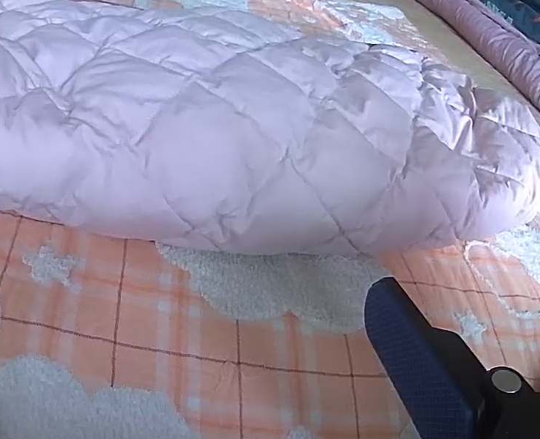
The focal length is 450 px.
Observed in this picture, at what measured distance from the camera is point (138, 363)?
24.8 cm

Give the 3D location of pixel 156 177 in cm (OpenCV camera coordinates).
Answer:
(-6.2, -2.3, 24.0)

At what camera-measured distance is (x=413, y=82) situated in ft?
1.351

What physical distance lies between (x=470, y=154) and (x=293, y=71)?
0.582 feet

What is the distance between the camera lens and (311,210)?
0.281 metres

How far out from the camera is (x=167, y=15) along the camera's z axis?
0.373 m

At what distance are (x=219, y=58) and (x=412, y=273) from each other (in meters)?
0.233

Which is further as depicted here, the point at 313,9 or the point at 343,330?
the point at 313,9

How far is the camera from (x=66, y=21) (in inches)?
12.47

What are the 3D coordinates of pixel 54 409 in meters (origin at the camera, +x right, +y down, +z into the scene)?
(-0.111, 0.108, 0.211)

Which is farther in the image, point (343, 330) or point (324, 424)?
point (343, 330)

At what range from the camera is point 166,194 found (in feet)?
0.804

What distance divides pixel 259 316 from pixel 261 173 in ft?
0.321

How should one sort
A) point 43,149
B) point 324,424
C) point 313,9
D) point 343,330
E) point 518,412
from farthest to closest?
1. point 313,9
2. point 343,330
3. point 324,424
4. point 43,149
5. point 518,412

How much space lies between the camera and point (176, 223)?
0.260 meters

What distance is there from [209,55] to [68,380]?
0.234 metres

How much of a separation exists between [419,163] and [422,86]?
0.144 m

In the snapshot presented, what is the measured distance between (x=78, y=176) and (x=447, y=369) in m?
0.205

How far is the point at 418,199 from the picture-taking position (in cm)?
31.0

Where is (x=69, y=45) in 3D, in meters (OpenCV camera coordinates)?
(-0.140, -0.123, 0.280)

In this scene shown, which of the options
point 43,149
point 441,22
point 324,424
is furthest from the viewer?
point 441,22

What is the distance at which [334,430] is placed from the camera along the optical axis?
10.35 inches

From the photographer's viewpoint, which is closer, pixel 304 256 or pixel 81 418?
pixel 81 418
